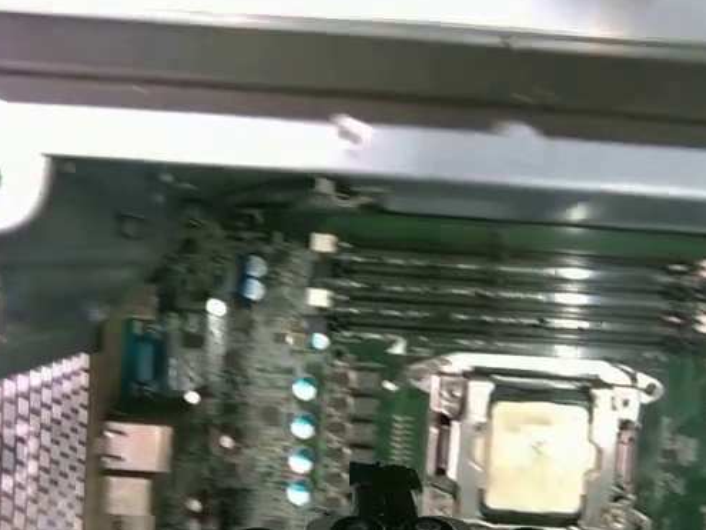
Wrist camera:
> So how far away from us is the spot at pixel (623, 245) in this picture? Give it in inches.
Roughly 9.0 in from the viewpoint.
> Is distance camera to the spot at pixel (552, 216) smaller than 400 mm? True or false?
True
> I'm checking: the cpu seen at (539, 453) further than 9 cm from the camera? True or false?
True
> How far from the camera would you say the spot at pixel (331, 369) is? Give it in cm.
Somewhere near 22.9 cm.
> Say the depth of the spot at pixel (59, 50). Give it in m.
Estimated at 0.076 m.
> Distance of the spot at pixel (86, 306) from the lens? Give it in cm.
Maybe 14.9 cm.
